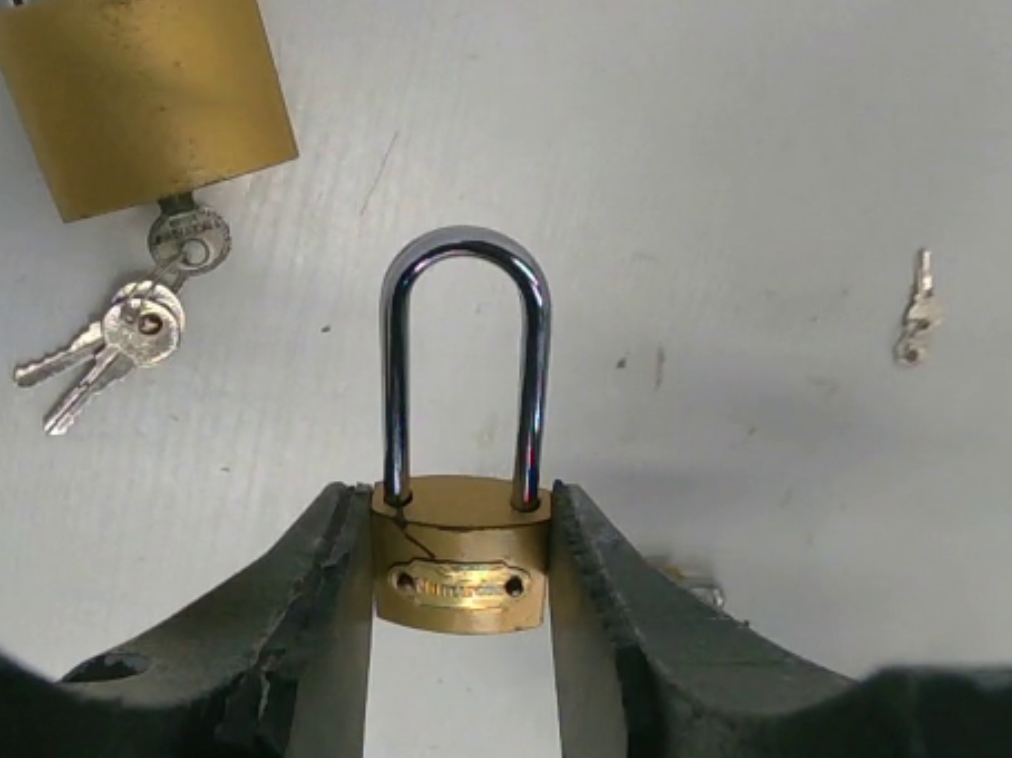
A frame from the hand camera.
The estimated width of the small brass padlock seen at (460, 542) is 2.5 centimeters.
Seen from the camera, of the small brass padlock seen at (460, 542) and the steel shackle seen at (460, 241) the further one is the small brass padlock.
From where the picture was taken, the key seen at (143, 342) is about 22.1 centimeters away.
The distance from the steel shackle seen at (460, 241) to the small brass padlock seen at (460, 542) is 5.0 centimeters.
